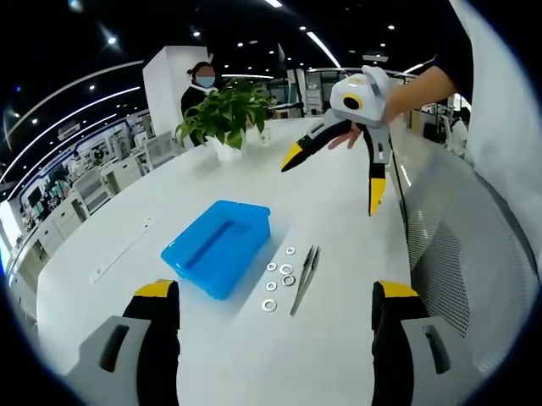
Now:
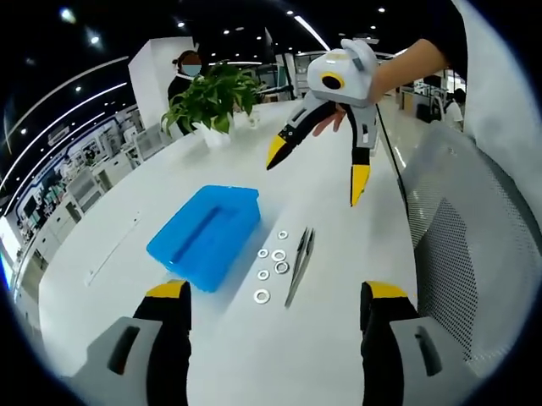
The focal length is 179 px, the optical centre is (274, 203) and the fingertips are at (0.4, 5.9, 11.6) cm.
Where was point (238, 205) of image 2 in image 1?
[249, 222]
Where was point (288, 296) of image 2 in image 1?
[294, 306]
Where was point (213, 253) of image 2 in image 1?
[227, 264]
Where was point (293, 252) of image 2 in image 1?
[299, 267]
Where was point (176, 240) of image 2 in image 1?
[189, 250]
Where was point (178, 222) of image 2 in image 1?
[192, 233]
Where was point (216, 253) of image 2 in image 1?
[230, 264]
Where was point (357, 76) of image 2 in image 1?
[374, 99]
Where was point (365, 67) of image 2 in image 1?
[381, 91]
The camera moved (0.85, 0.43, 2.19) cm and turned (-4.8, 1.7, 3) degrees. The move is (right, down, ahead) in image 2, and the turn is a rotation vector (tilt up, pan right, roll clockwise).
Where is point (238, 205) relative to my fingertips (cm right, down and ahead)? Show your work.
Match in image 1: (249, 222)
Lens distortion: small
Corrected for the turn = (249, 222) rotated by (4.8, -1.7, -3) degrees = (244, 208)
Shift in x = 244 - 238 = 6 px, too small to triangulate
Depth ~ 30.9 cm
Right of the camera = (x - centre x) * depth / focal length = (238 - 274) * 30.9 / 179 = -6.2 cm
Down from the camera = (y - centre y) * depth / focal length = (205 - 203) * 30.9 / 179 = 0.3 cm
From the fingertips = (right, down, depth) - fingertips = (-6.2, 0.3, 30.9) - (0.4, 5.9, 11.6) = (-6.6, -5.6, 19.3) cm
If I closed now, would that point be between the fingertips? no
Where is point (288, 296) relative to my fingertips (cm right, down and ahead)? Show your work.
Match in image 1: (294, 306)
Lens distortion: too large to triangulate
Depth ~ 18.6 cm
Right of the camera ~ 1.6 cm
Down from the camera ~ 10.7 cm
From the fingertips = (right, down, depth) - fingertips = (1.6, 10.7, 18.6) - (0.4, 5.9, 11.6) = (1.2, 4.8, 7.0) cm
If I closed now, would that point be between the fingertips? no
